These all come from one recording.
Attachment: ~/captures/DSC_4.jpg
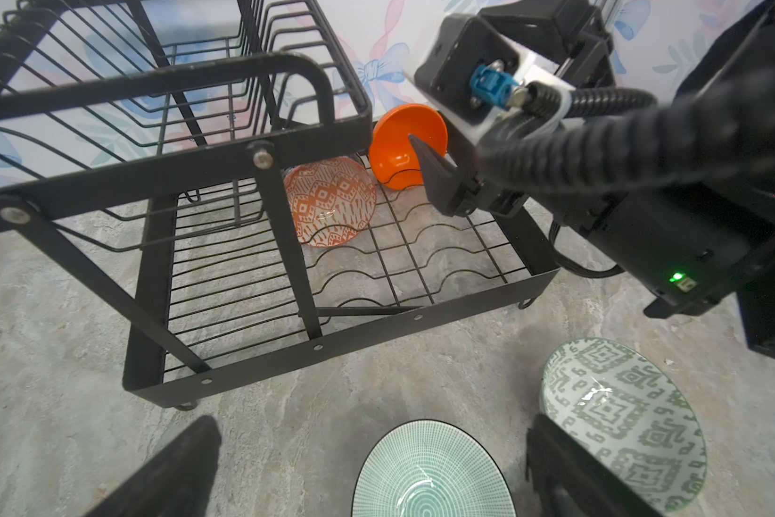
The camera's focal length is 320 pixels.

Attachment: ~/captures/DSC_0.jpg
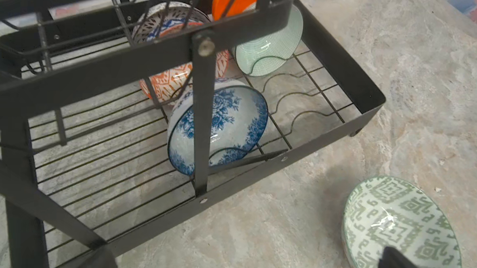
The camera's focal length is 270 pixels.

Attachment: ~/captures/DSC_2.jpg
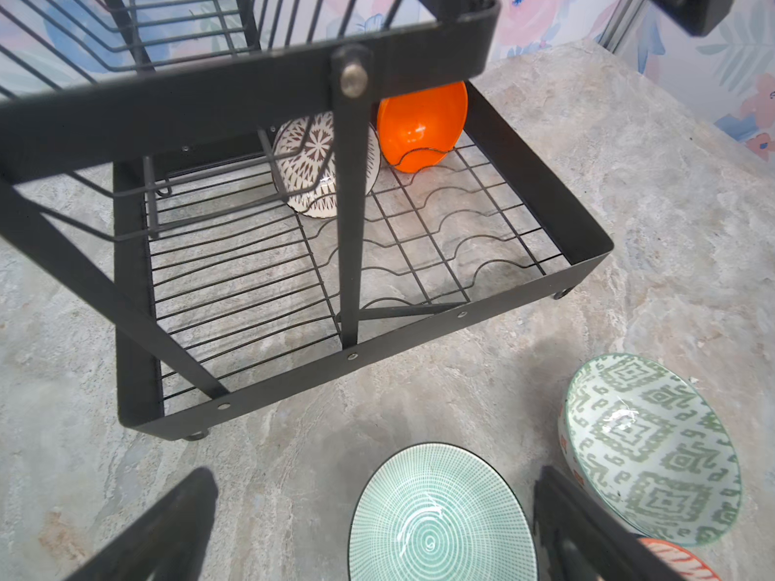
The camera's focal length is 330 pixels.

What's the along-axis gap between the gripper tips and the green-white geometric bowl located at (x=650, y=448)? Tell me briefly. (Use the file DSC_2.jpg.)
12.4 cm more.
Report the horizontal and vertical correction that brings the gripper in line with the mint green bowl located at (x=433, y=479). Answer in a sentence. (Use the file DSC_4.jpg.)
Go 5.4 cm right and 19.8 cm down.
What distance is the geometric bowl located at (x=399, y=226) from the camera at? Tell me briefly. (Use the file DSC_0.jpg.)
Around 31.7 cm.
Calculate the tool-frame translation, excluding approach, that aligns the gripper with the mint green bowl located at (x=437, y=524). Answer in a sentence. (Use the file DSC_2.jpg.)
It needs 4.8 cm right and 15.9 cm down.
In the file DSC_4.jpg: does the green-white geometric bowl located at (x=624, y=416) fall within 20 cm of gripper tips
nope
